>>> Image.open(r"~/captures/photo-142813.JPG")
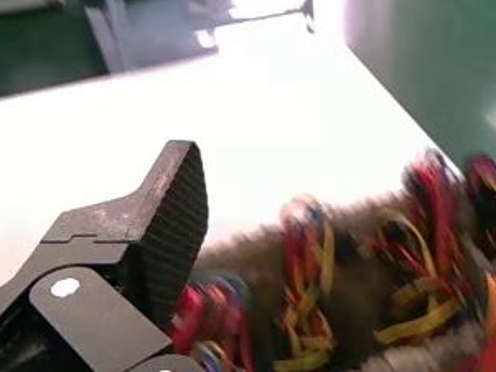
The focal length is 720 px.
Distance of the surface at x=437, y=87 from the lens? 1.966 m.
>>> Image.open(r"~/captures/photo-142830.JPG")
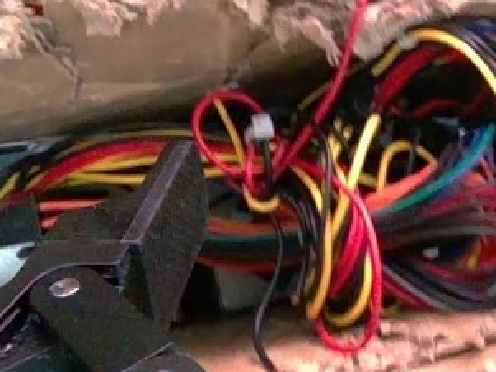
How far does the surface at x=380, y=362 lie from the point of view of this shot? 0.155 m.
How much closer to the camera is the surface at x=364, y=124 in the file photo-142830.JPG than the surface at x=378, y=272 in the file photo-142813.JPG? 0.272 m.
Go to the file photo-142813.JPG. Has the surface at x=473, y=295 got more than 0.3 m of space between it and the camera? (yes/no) Yes.
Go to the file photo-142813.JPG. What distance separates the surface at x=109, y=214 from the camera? 0.124 m.
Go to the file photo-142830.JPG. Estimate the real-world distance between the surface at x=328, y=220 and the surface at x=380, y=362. 0.036 m.
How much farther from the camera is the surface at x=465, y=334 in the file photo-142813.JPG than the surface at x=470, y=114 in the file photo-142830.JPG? 0.214 m.
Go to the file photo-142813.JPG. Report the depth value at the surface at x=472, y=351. 0.395 m.
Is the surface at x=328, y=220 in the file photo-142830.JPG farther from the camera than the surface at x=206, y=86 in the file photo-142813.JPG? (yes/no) No.
